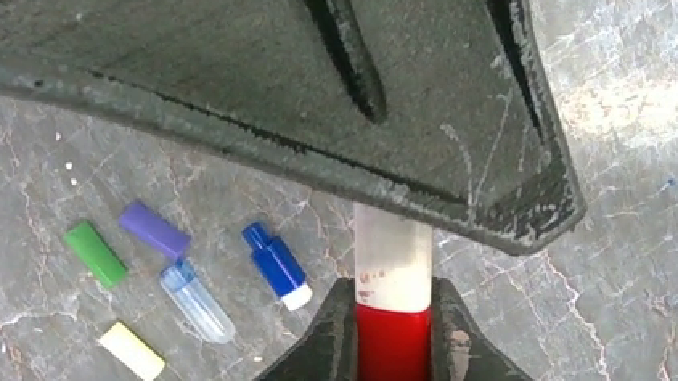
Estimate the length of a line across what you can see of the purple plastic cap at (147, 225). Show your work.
Real span ≈ 3.0 cm
Edge pixels: (126, 210), (184, 251)
Span in pixels = √((184 - 126)² + (251 - 210)²) = 71 px
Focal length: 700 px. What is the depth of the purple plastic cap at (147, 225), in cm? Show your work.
Distance from the camera = focal length × real span / span in pixels = 700 × 3.0 / 71 = 29.6 cm
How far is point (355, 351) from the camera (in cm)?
10.4
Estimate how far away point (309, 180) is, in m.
0.082
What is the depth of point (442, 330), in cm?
11.0
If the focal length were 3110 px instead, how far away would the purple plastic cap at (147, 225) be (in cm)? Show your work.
Distance from the camera = focal length × real span / span in pixels = 3110 × 3.0 / 71 = 131.4 cm
